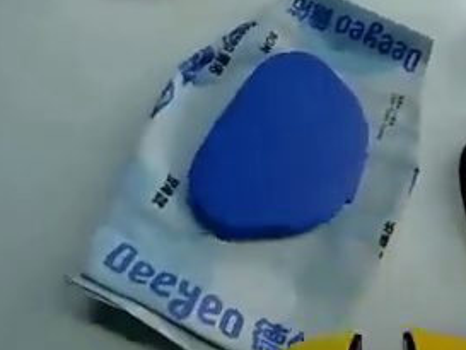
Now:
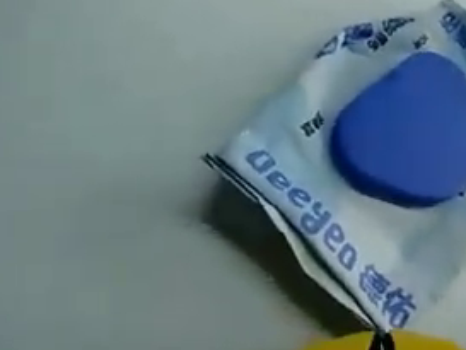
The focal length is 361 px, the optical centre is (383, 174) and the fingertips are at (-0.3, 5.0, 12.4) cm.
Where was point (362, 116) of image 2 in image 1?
[215, 159]
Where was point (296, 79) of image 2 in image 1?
[135, 151]
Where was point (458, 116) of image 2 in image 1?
[326, 115]
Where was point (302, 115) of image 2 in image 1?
[151, 188]
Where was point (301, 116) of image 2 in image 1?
[150, 190]
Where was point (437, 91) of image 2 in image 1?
[296, 94]
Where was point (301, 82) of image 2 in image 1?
[140, 153]
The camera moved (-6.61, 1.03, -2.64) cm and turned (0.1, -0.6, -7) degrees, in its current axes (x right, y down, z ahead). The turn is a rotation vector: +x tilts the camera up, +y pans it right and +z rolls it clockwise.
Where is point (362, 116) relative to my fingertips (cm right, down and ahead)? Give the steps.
Same point in image 1: (215, 159)
Lens distortion: too large to triangulate
Estimated depth: about 17.0 cm
Right of the camera = (x - centre x) * depth / focal length = (362 - 383) * 17.0 / 361 = -1.0 cm
Down from the camera = (y - centre y) * depth / focal length = (116 - 174) * 17.0 / 361 = -2.7 cm
Offset = (right, down, depth) - fingertips = (-1.0, -2.7, 17.0) - (-0.3, 5.0, 12.4) = (-0.7, -7.7, 4.6) cm
Between the fingers? no
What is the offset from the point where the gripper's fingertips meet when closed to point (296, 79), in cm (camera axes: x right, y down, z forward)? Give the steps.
Same point in image 1: (135, 151)
Lens distortion: too large to triangulate
Estimated depth: about 16.5 cm
Right of the camera: about -4.2 cm
Down from the camera: about -4.5 cm
Offset = (right, down, depth) - fingertips = (-4.2, -4.5, 16.5) - (-0.3, 5.0, 12.4) = (-3.9, -9.5, 4.1) cm
Between the fingers? no
